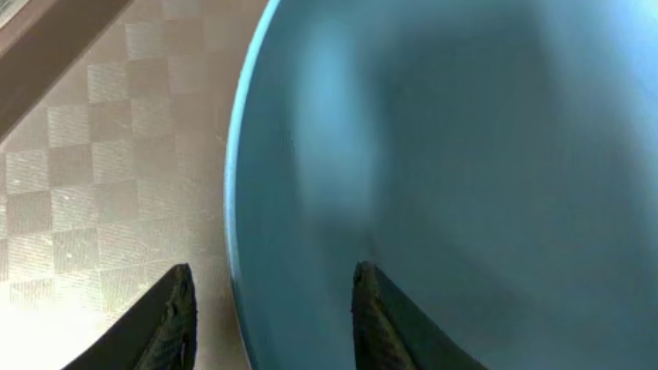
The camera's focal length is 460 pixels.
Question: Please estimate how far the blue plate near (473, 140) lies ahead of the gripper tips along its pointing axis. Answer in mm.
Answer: Approximately 62 mm

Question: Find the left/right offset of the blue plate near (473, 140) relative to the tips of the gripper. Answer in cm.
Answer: Right 6.7 cm

